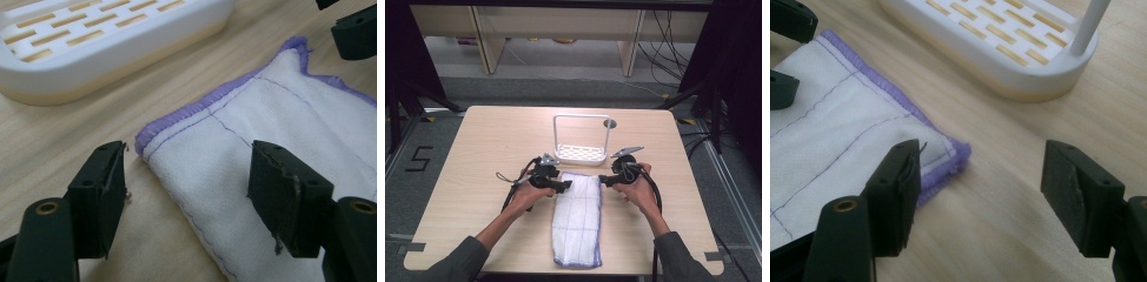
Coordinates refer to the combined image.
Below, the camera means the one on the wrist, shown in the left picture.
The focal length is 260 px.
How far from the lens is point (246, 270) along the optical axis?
0.085m

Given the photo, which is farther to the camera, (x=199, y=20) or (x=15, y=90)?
(x=199, y=20)

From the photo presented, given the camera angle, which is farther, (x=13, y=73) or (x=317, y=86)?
(x=317, y=86)

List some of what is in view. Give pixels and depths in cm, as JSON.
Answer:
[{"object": "cloth", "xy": [281, 135], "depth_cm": 11.5}]

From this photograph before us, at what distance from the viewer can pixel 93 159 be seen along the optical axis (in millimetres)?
79

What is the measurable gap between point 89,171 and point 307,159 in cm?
8.6

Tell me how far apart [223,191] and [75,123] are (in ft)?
0.262

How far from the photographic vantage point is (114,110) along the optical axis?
0.434 feet

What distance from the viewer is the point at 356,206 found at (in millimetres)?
66

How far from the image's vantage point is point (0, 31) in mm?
127

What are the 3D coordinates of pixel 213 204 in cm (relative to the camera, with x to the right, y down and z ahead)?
(1.0, 2.6, 10.5)

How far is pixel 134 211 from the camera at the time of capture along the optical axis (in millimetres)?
108

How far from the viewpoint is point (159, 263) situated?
10.0 centimetres

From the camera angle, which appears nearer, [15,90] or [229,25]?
[15,90]

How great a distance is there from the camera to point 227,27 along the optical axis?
0.187m

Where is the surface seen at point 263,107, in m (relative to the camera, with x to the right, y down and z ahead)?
(0.035, -0.016, 0.125)

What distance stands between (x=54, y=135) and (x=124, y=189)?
4.6cm

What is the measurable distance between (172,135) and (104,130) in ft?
0.143
